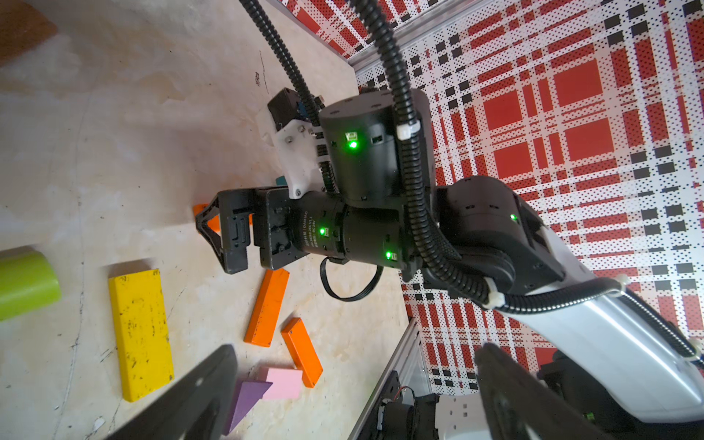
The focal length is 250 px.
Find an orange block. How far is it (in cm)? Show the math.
Pixel: (294, 333)
Endpoints: (289, 321), (316, 382)
Span in pixels = sqrt((316 - 289)^2 + (382 - 321)^2) = 67 px
True span: about 9.3 cm
Depth = focal length * true span / span in pixels = 250 * 9.3 / 67 = 34.7 cm
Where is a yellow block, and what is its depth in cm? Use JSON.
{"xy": [135, 289], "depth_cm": 19.5}
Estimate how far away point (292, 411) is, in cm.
32.0
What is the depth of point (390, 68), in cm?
11.2
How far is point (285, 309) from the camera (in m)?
0.337
